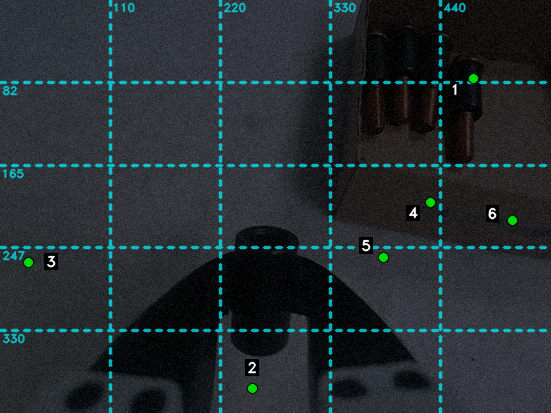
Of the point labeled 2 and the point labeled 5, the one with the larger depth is the point labeled 5.
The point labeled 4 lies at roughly 16.7 cm from the camera.
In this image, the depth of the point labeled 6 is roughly 16.6 cm.
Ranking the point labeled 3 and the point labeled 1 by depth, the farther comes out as the point labeled 1.
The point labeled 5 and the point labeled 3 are 17.2 cm apart.
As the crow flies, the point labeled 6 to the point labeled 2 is 13.1 cm.
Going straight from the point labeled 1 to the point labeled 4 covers 10.0 cm.
